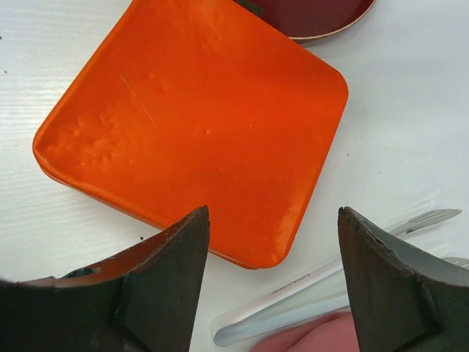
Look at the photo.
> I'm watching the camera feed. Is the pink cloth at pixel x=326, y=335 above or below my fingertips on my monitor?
below
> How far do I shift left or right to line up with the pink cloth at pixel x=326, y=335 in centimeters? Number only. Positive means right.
+4.7
